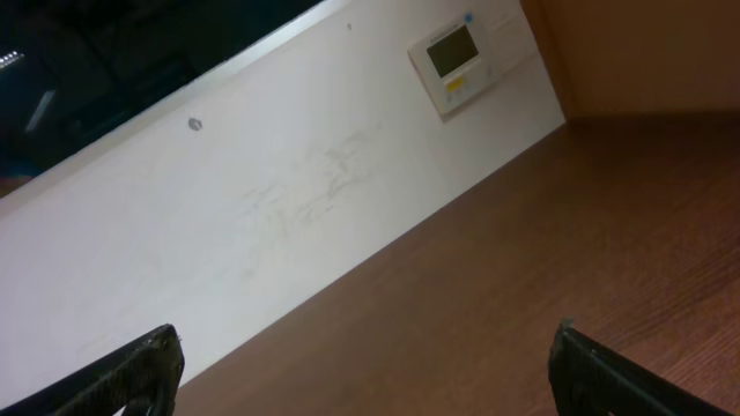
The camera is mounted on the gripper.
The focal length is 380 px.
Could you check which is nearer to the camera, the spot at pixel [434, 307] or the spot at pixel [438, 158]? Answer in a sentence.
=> The nearer to the camera, of the spot at pixel [434, 307] and the spot at pixel [438, 158], is the spot at pixel [434, 307].
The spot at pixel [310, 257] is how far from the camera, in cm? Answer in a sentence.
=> The depth of the spot at pixel [310, 257] is 63.7 centimetres.
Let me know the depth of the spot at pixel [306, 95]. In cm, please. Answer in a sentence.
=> The z-distance from the camera to the spot at pixel [306, 95] is 58.4 centimetres.
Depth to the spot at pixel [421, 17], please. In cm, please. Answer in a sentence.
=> The camera is separated from the spot at pixel [421, 17] by 60.2 centimetres.
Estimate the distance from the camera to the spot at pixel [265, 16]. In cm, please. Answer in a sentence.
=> Looking through the camera, the spot at pixel [265, 16] is about 59.5 centimetres away.
